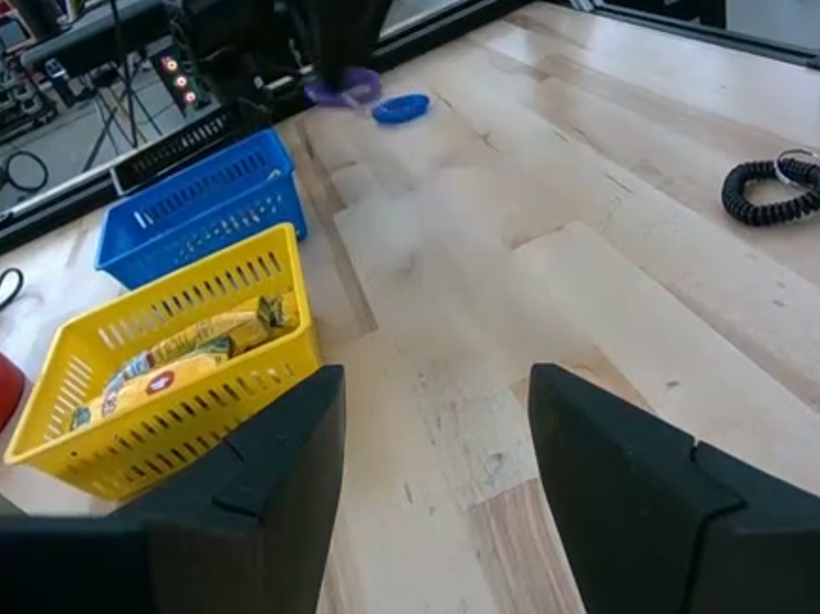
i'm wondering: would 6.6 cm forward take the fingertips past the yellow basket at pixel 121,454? no
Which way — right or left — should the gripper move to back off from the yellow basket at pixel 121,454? right
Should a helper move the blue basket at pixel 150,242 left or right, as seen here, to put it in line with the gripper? right
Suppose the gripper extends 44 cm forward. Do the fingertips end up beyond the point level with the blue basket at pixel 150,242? yes
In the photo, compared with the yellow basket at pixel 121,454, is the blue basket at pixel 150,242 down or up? up
